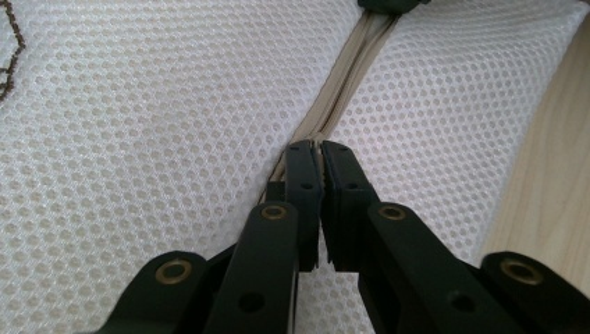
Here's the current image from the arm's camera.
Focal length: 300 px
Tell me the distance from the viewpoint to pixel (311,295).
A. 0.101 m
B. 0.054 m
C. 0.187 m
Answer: A
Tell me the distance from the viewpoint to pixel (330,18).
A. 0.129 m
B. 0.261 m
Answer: A
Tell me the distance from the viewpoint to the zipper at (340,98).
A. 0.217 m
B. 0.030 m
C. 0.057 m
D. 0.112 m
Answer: D
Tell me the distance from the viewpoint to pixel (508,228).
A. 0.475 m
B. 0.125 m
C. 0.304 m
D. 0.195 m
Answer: B
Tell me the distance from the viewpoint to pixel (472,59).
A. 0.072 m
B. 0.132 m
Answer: B
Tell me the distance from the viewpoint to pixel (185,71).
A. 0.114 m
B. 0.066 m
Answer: A
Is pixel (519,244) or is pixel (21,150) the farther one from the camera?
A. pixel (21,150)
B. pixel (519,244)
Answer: B
